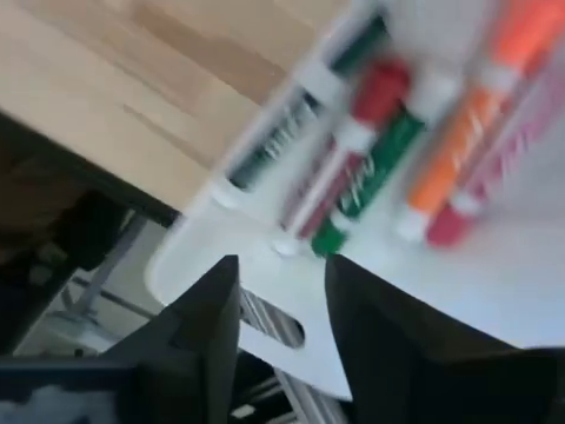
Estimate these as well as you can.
Prompt: Which way would you flick the pink marker @ (557,84), left or right from the camera's view, to shrink its gap to the green-capped marker @ (434,93)?
Response: left

Prompt: Which direction, right or left, is a sideways-moving arm going if it passes over the pink marker @ (557,84) before the green-capped marker @ (434,93)?
Response: left

Prompt: Pushed sideways the short way to the frame's border, which border does the red-capped white-bodied marker @ (385,84) hit, left or right?
Response: right

